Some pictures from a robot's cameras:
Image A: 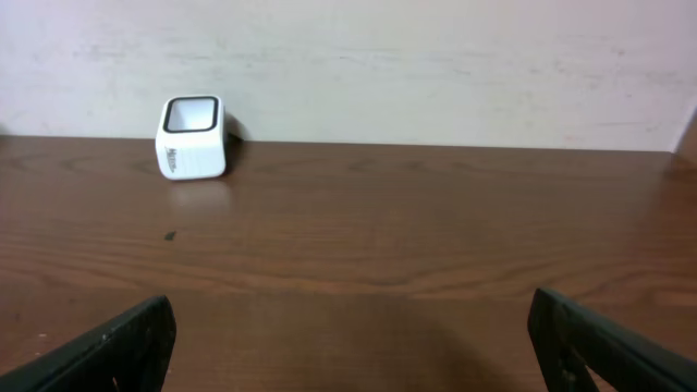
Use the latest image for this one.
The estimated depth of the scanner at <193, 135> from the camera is 0.46m.
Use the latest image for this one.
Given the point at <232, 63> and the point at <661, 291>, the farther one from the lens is the point at <232, 63>.
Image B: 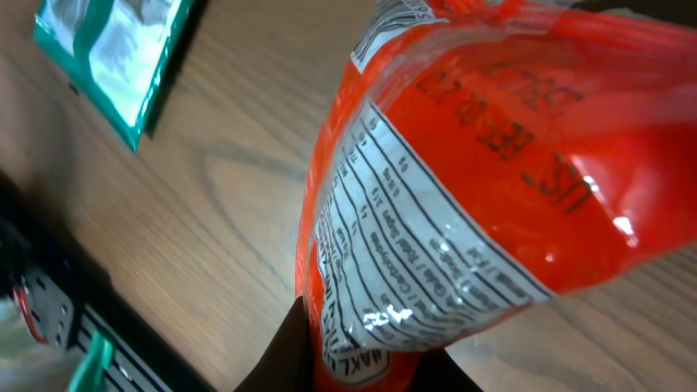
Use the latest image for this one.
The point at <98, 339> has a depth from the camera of 0.29m.
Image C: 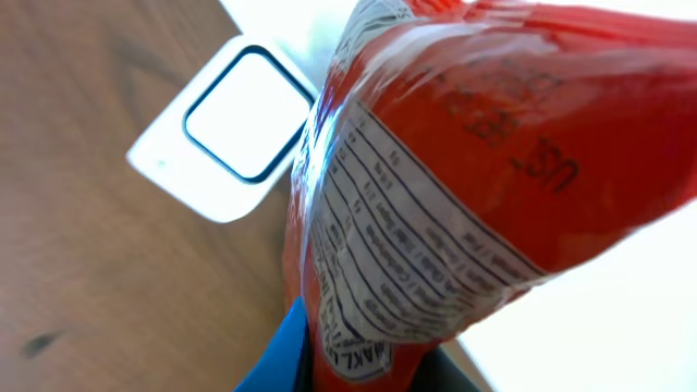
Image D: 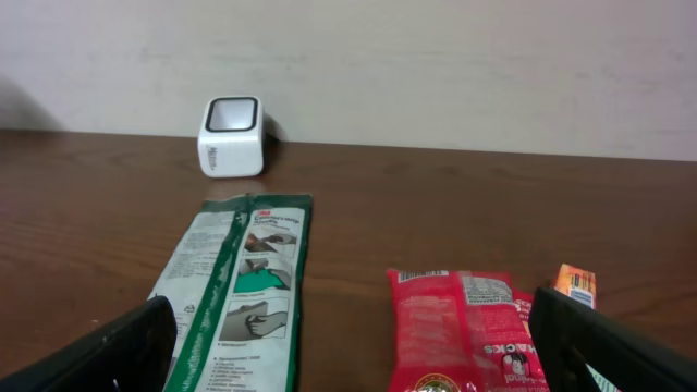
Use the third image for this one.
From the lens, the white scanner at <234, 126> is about 0.25m away.
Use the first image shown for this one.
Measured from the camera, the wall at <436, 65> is 0.52m away.
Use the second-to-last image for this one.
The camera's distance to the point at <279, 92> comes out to 0.26m.
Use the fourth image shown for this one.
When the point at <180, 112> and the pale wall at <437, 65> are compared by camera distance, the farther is the point at <180, 112>.
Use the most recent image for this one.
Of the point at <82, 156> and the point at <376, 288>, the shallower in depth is the point at <376, 288>.
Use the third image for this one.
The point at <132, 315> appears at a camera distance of 0.27m.
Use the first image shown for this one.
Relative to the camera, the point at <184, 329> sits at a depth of 0.28m.
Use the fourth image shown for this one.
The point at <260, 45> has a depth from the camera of 0.54m.
